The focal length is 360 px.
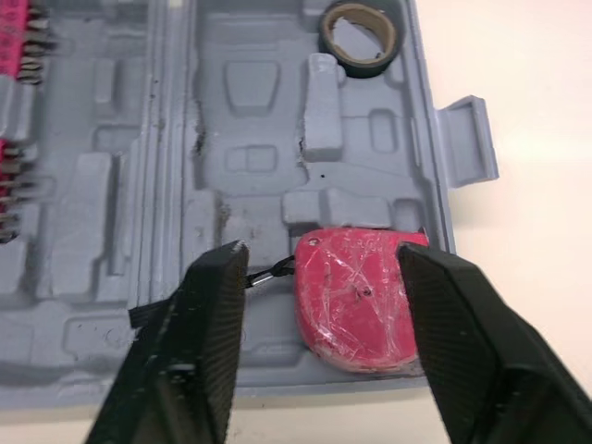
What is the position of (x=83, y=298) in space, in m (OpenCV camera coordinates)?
(-0.087, 0.030, 0.148)

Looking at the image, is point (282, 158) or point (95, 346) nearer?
point (95, 346)

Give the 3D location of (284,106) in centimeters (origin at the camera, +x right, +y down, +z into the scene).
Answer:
(-0.5, -6.2, 18.7)

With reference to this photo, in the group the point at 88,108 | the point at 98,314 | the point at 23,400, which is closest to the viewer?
the point at 23,400

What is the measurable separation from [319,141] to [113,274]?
108mm

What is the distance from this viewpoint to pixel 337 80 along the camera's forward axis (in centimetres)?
17.7

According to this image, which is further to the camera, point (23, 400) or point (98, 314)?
point (98, 314)

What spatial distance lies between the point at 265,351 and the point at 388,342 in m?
0.053

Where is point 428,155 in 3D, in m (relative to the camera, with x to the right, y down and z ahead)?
(0.062, -0.032, 0.165)

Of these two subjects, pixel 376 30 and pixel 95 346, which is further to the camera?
pixel 376 30

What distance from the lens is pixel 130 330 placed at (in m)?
0.150

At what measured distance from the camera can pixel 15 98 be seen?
0.165m

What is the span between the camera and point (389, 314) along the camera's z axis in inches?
5.57

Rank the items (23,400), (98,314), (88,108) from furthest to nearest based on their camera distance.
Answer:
1. (88,108)
2. (98,314)
3. (23,400)

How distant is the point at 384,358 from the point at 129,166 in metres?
0.134

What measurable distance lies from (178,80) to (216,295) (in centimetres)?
13.2

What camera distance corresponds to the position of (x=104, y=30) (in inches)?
7.47

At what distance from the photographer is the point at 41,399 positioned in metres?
0.132

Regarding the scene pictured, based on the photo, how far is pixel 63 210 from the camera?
0.152 meters

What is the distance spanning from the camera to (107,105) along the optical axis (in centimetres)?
17.5

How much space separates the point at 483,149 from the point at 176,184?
5.16 inches

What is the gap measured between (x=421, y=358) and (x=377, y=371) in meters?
0.052

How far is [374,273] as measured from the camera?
0.482 feet
